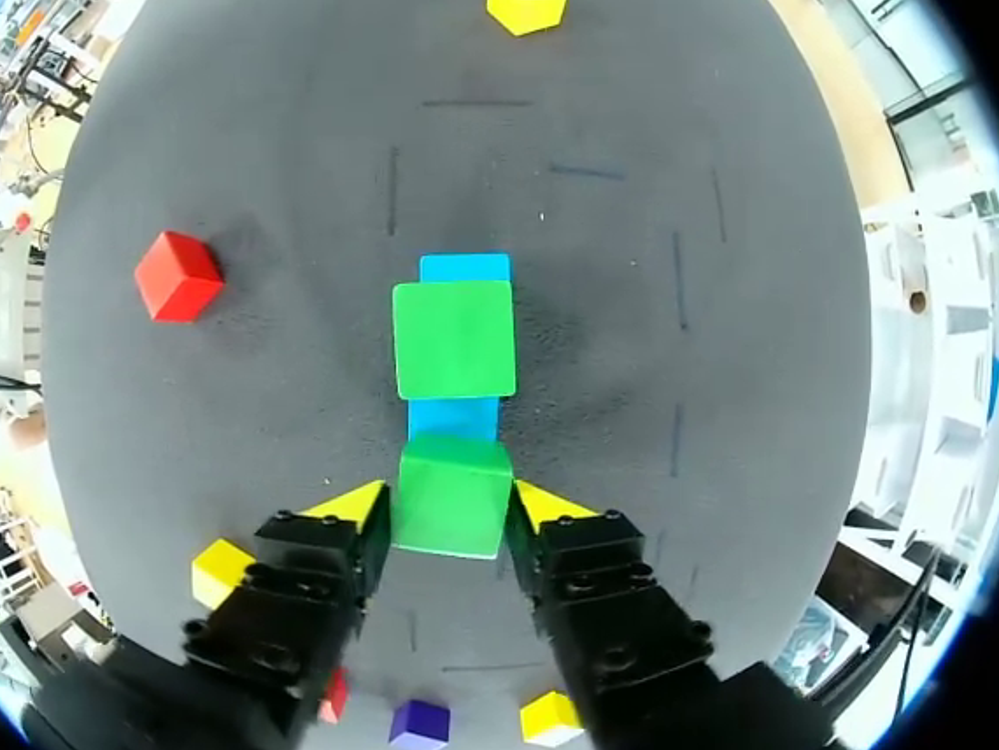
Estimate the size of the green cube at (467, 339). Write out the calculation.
Actual size: about 3.0 cm
Edges: (395, 341), (514, 338)
Apparent size = sqrt((514 - 395)^2 + (341 - 338)^2) = 119 px
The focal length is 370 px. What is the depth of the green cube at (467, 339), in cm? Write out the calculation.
Distance = focal length * actual size / apparent size = 370 * 3.0 / 119 = 9.3 cm
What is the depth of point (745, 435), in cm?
15.1
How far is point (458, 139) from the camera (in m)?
0.15
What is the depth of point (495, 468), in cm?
9.6
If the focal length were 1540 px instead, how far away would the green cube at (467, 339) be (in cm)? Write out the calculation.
Distance = focal length * actual size / apparent size = 1540 * 3.0 / 119 = 38.8 cm
